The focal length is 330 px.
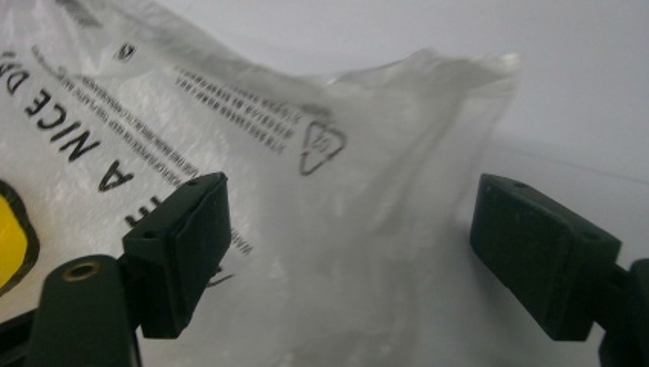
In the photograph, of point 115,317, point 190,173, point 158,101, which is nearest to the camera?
point 115,317

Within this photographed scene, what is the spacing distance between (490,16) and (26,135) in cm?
22.4

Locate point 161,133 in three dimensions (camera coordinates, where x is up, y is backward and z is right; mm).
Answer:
(23, -153, -75)

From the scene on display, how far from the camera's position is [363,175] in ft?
0.400

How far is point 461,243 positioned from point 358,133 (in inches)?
2.16

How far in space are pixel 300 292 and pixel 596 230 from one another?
0.250 feet

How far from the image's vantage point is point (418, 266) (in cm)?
11.8

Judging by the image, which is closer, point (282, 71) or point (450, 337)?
point (450, 337)

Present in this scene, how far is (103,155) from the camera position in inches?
5.99

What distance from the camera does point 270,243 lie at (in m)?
0.115

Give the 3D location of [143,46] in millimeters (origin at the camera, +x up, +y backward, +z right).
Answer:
(74, -179, -98)

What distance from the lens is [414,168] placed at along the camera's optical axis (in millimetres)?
117

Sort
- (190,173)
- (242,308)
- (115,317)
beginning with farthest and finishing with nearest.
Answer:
1. (190,173)
2. (242,308)
3. (115,317)

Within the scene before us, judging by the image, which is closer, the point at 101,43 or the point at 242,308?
the point at 242,308

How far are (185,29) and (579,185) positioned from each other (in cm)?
19.4

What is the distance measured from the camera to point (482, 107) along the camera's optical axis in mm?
128

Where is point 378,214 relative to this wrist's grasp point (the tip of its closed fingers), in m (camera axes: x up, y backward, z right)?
(-0.004, 0.000, 0.010)

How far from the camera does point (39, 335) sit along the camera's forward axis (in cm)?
4.8

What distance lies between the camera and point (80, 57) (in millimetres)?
179

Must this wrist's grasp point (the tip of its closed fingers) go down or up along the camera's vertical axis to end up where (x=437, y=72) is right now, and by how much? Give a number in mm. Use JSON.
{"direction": "up", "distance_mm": 50}

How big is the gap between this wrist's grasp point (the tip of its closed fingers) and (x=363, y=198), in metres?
0.007

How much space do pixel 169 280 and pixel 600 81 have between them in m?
0.153

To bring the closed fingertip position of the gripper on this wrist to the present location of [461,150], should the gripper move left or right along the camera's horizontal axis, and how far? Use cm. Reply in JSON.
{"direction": "right", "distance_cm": 3.8}

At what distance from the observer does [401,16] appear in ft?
0.504

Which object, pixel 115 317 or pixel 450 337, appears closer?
pixel 115 317

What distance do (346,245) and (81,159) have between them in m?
0.131

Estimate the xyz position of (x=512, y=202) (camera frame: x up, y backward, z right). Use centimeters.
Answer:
(-0.5, -8.0, 4.5)
